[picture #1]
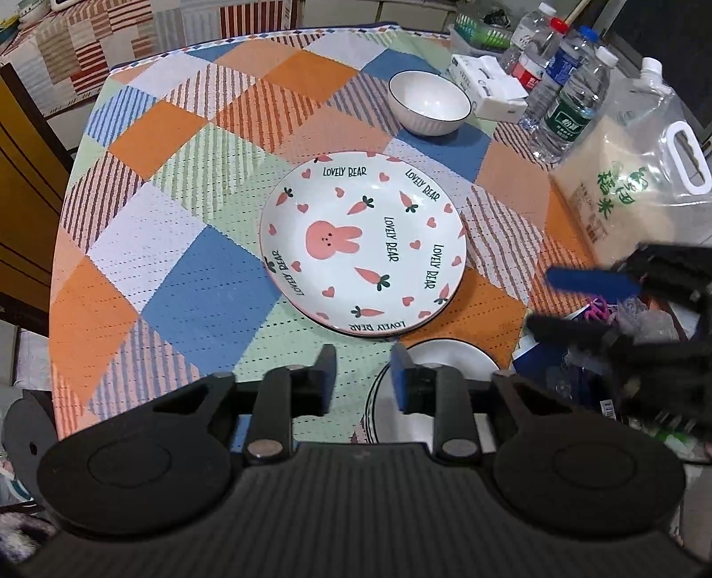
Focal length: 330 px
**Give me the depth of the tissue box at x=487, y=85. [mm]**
452 millimeters.

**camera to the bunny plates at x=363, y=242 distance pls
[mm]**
332 millimeters.

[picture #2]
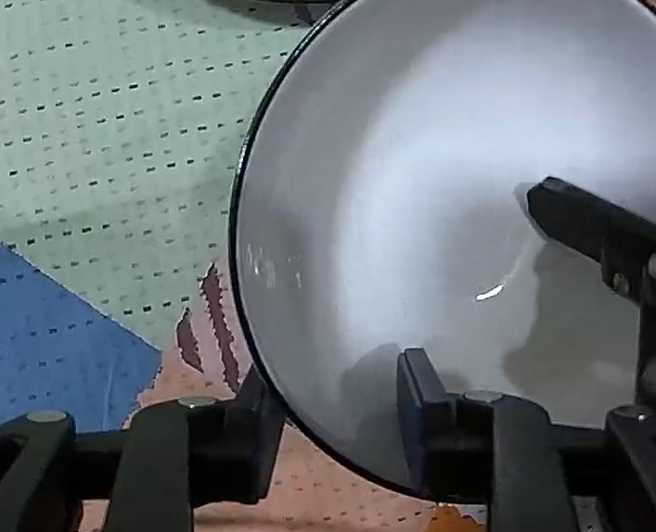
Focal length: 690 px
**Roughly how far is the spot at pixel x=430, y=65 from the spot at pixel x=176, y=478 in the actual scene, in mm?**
115 millimeters.

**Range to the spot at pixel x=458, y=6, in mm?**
147 millimeters.

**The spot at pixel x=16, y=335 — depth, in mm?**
216 millimeters.

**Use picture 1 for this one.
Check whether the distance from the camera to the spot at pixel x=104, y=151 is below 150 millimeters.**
No.

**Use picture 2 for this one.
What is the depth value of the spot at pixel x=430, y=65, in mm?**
158 millimeters.

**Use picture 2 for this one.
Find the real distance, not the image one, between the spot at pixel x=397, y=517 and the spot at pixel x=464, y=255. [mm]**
126 millimeters.

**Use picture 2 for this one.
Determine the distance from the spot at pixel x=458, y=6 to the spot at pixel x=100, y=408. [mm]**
169 millimeters.

